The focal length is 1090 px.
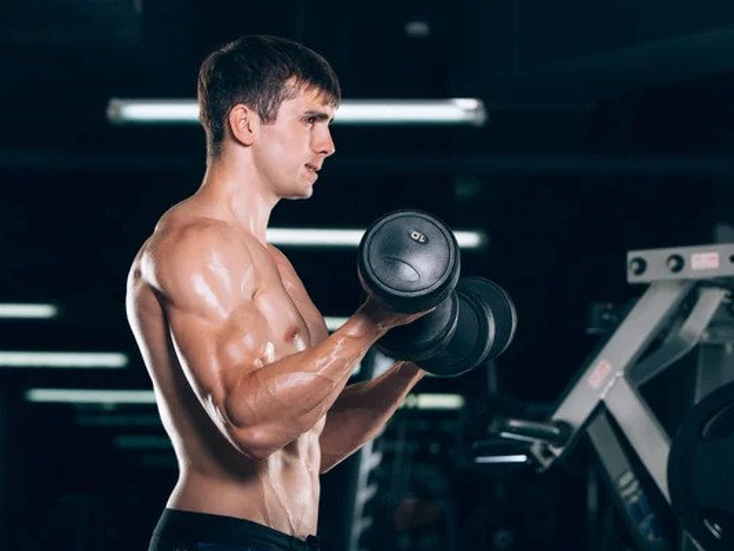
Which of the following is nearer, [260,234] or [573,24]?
[260,234]

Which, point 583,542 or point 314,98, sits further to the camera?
point 583,542

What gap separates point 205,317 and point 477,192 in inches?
230

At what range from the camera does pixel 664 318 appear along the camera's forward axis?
3.92 meters

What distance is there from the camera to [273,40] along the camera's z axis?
6.08 feet

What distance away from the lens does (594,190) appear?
23.0ft

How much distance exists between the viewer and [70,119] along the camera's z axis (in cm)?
610

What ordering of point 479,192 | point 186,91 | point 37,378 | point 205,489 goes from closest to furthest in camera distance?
point 205,489
point 186,91
point 479,192
point 37,378

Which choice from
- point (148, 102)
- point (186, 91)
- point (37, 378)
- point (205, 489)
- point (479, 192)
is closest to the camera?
point (205, 489)

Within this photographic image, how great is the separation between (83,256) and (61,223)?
659 mm

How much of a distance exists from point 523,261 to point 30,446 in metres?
5.64

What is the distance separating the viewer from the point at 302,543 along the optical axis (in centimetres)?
171

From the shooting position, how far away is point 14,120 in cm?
608

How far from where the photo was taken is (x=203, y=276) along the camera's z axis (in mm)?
1593

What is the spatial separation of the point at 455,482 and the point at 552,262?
2274 mm

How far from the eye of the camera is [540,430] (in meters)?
3.85

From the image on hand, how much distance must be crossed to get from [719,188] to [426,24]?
214cm

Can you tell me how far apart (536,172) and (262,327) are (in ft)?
17.5

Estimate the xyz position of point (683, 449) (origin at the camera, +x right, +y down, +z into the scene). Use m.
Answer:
(1.00, 0.55, 3.43)

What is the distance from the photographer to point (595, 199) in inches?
279

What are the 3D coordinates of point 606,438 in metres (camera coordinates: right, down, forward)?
(0.89, 0.61, 4.04)

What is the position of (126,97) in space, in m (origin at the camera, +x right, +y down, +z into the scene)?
(-1.25, -0.92, 5.61)

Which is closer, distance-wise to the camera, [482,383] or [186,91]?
[186,91]
